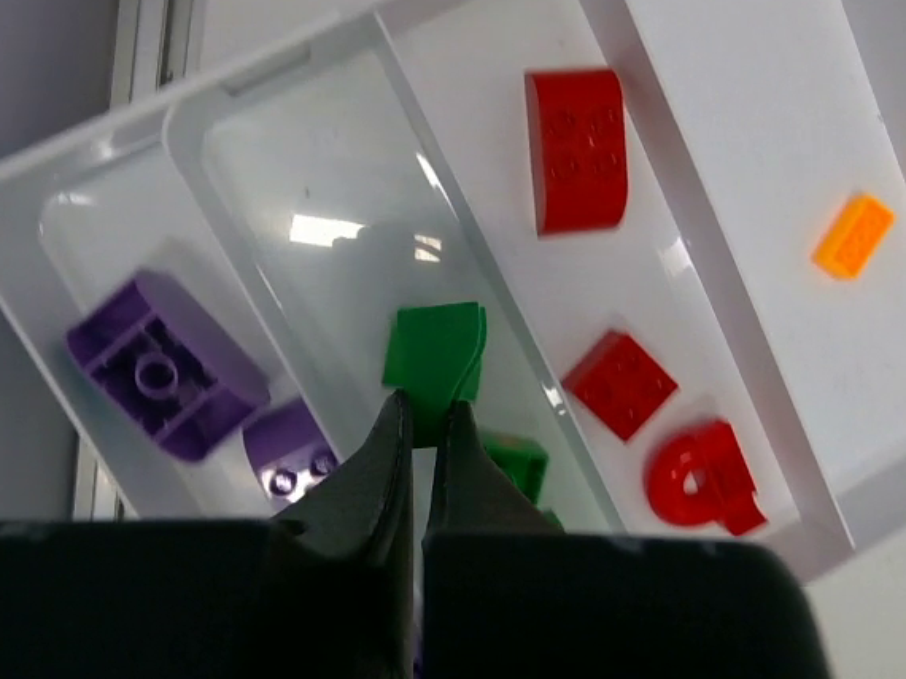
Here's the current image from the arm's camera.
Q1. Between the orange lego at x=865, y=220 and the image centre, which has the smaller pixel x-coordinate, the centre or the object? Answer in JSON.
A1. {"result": "the centre"}

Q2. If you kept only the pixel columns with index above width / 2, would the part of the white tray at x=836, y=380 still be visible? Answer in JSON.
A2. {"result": "yes"}

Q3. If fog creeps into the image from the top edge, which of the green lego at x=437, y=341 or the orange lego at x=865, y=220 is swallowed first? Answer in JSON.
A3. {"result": "the orange lego"}

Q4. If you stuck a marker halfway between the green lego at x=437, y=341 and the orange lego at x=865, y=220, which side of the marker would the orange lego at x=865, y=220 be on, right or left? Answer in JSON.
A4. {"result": "right"}

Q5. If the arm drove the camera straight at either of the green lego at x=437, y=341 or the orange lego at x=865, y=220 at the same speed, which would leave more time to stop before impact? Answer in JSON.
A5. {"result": "the orange lego"}

